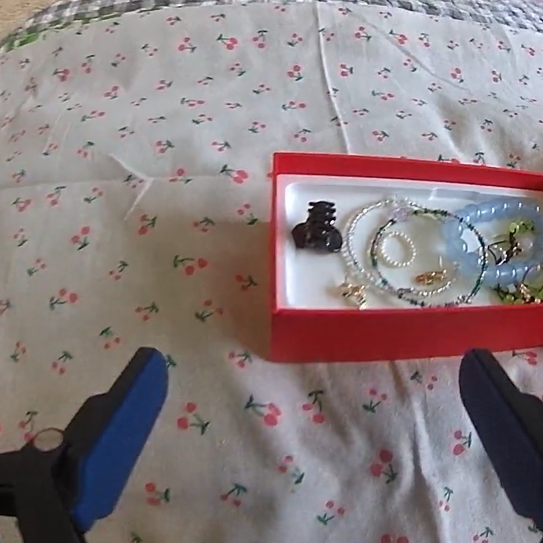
Moving the red box at (x=430, y=329) the least distance sideways to touch a side border, which border, right or left, would it touch?
right
With pixel columns counted from the left edge, is the centre column minus the red box at (x=430, y=329)'s column negative or positive?
negative
